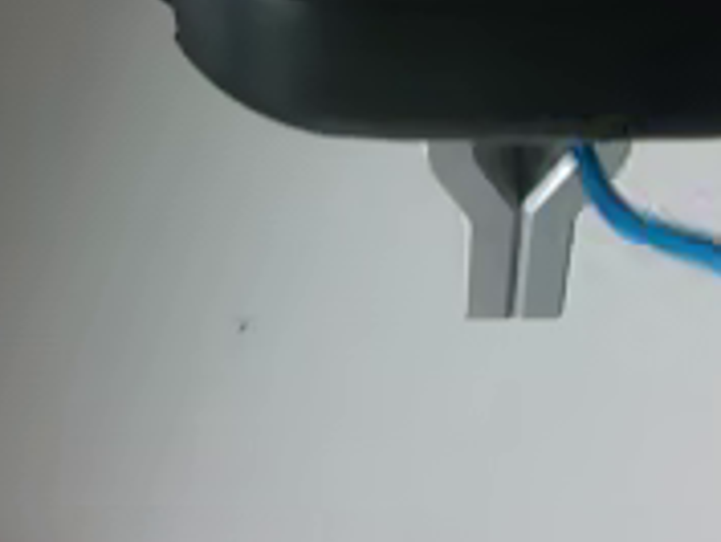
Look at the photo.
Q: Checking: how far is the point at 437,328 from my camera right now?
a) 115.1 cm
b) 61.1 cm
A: a) 115.1 cm
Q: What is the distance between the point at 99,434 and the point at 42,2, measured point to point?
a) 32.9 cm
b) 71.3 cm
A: b) 71.3 cm
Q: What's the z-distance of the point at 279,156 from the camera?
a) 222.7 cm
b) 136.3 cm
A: b) 136.3 cm
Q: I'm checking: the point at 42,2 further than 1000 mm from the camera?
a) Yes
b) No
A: a) Yes
